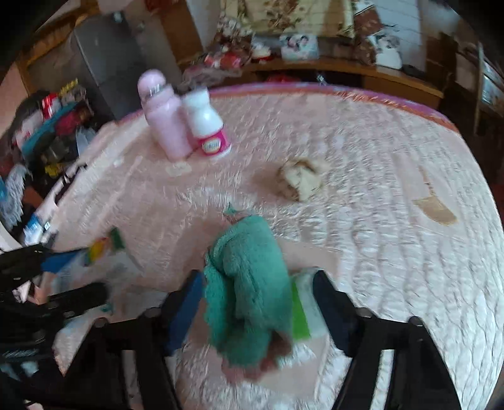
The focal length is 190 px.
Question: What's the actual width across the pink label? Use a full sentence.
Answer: The pink label is approximately 4.0 cm in width.

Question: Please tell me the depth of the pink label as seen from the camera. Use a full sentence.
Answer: From the look of it, the pink label is 26.2 cm from the camera.

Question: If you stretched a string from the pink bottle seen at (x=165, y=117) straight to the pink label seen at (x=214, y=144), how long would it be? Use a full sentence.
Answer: The estimated distance from the pink label seen at (x=214, y=144) to the pink bottle seen at (x=165, y=117) is 9.6 cm.

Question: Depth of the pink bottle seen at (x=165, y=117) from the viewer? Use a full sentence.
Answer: The estimated depth of the pink bottle seen at (x=165, y=117) from the camera is 24.8 cm.

